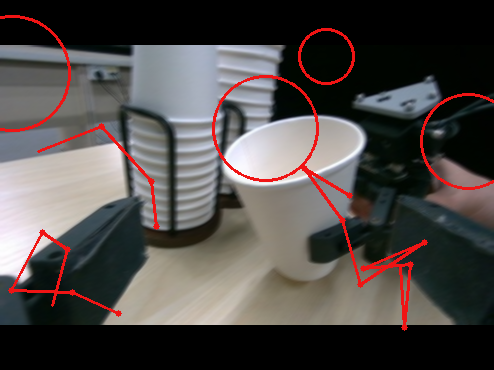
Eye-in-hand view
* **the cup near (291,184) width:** 8.2cm
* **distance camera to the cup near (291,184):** 14.3cm
